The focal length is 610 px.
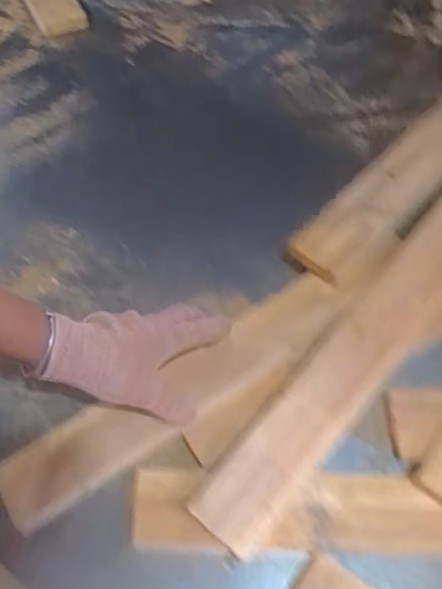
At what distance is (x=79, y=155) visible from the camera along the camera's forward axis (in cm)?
81.0

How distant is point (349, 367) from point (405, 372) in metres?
0.121

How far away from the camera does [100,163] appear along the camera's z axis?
31.67 inches

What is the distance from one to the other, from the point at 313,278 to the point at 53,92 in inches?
19.13

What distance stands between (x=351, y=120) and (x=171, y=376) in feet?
1.495

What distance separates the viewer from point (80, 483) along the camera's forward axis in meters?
0.538

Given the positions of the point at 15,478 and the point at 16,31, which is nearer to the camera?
the point at 15,478

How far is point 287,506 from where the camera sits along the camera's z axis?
0.542m

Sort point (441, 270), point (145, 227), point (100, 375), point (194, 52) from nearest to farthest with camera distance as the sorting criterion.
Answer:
point (100, 375) < point (441, 270) < point (145, 227) < point (194, 52)

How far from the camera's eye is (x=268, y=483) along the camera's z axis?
0.535 meters

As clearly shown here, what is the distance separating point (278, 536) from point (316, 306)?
23.7 cm

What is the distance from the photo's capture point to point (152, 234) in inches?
29.28

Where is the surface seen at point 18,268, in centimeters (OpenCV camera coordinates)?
(-24.1, -3.0, 70.8)

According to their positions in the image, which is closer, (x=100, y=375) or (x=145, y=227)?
(x=100, y=375)

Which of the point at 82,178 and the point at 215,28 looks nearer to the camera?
the point at 82,178

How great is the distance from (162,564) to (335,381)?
235 millimetres

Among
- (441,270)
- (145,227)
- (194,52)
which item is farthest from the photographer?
(194,52)

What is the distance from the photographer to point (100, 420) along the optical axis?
58.0 centimetres

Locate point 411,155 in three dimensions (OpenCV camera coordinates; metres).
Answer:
(0.224, -0.164, 0.735)

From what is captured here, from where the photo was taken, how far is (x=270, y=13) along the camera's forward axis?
954 millimetres

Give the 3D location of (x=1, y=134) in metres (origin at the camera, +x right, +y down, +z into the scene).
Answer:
(-0.309, -0.225, 0.837)

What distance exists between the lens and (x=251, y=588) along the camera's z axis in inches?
21.14

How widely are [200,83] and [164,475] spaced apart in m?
0.556
